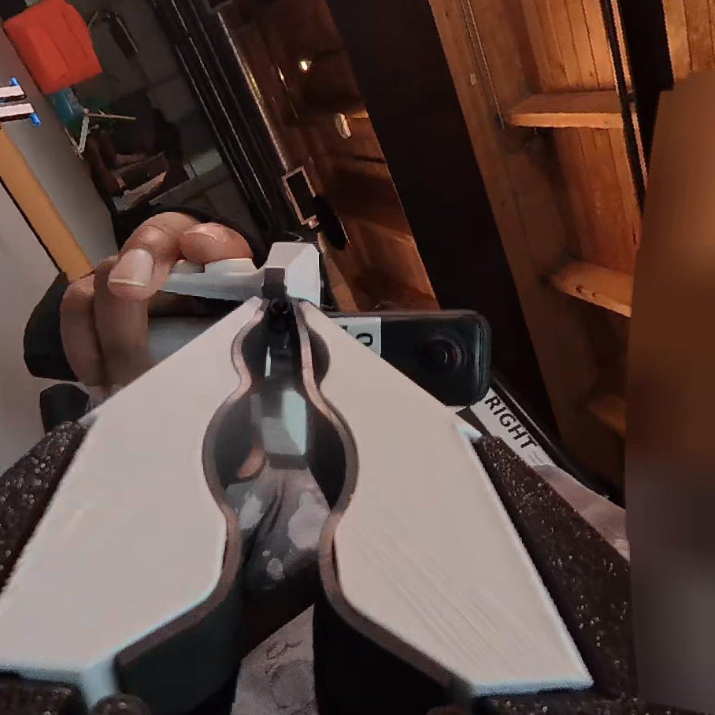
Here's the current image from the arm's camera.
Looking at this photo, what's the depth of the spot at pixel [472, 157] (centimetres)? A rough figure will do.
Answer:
441 centimetres
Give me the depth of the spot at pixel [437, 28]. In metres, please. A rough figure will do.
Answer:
4.07 metres
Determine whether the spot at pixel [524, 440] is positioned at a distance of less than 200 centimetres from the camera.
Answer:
Yes
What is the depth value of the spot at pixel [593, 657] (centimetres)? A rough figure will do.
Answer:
7 centimetres
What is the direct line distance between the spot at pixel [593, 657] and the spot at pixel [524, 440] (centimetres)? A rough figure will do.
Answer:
84 centimetres
